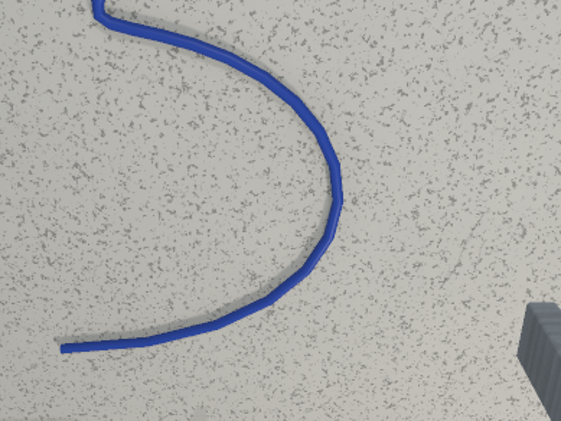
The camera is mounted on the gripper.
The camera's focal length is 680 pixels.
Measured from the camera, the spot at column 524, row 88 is 31 cm away.
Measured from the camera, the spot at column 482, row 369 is 39 cm away.
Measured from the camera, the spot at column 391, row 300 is 36 cm away.
